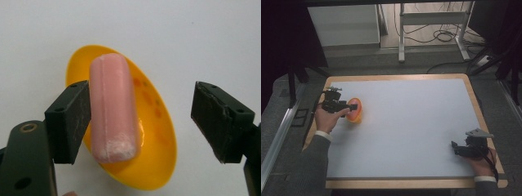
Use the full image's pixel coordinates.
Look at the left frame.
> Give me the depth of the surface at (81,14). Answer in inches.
Approximately 9.4 inches.
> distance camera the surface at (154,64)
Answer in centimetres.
23.5 centimetres.
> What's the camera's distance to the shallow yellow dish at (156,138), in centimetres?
15.9 centimetres, roughly.
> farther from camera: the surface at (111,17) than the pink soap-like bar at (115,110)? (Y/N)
Y
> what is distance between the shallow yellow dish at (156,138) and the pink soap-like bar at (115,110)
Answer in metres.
About 0.061 metres, straight-line.
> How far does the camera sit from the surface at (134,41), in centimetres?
Somewhere near 24.3 centimetres.
